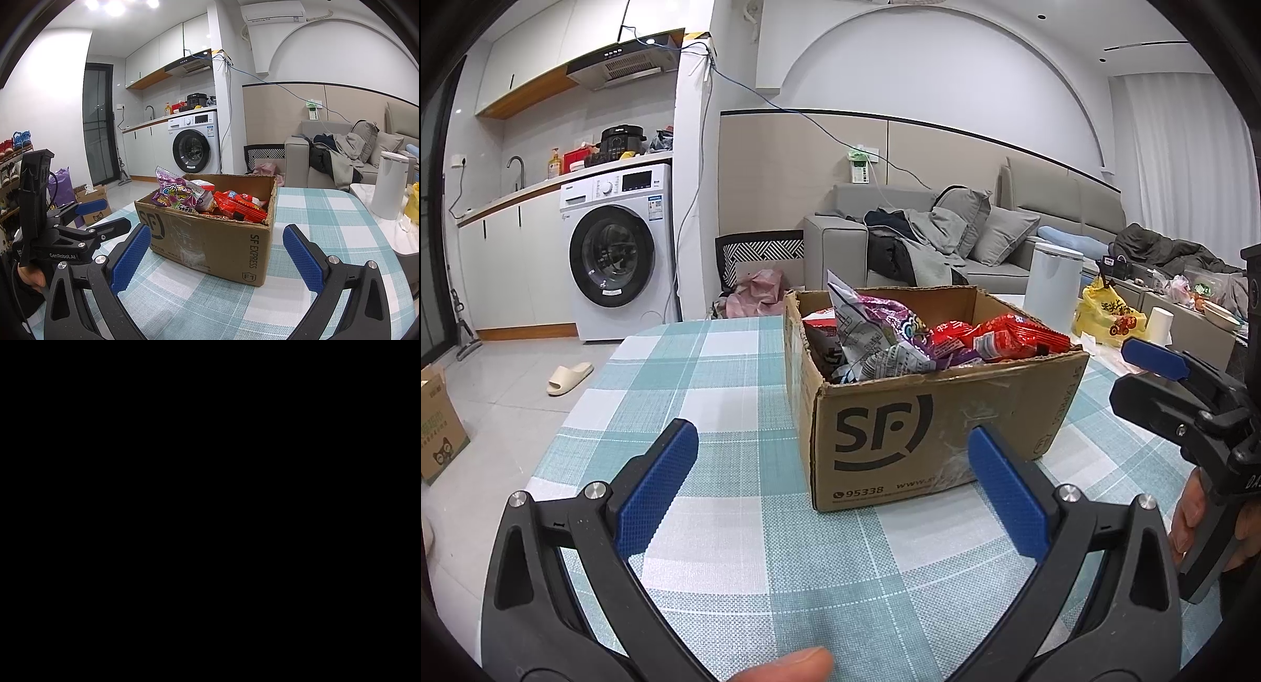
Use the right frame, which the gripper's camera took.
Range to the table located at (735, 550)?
Approximately 165 millimetres.

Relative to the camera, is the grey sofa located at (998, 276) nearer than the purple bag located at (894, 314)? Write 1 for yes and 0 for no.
0

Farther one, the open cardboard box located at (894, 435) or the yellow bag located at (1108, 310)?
It would be the yellow bag.

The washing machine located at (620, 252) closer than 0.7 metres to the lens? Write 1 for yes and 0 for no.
0

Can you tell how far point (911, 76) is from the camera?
Approximately 1638 millimetres.

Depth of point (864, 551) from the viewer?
Roughly 170 millimetres from the viewpoint.

